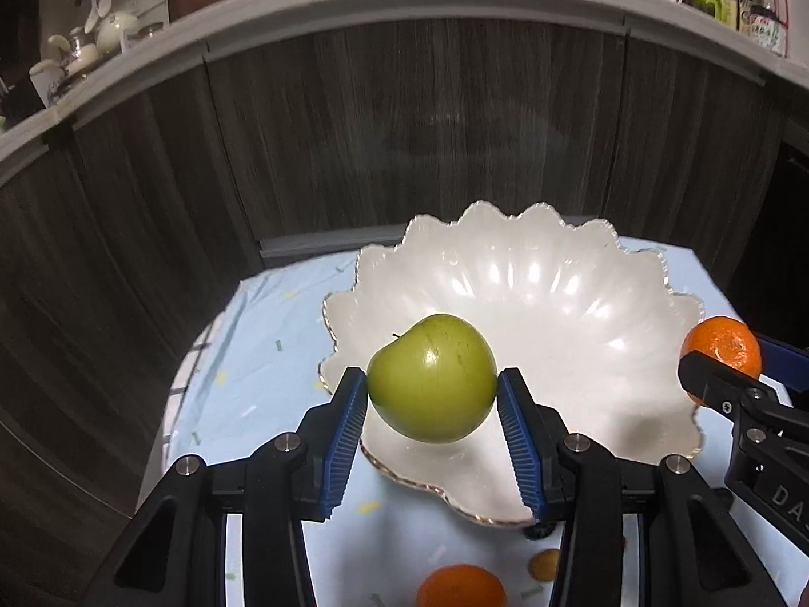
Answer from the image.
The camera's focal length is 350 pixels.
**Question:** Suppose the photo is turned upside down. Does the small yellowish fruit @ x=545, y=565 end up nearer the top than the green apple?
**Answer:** yes

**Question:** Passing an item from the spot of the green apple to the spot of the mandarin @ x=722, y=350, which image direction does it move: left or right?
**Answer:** right

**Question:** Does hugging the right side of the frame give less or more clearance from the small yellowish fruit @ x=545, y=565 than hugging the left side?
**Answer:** less

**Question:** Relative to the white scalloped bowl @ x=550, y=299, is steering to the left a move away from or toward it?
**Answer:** away from

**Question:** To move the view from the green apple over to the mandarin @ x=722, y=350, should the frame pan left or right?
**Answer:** right

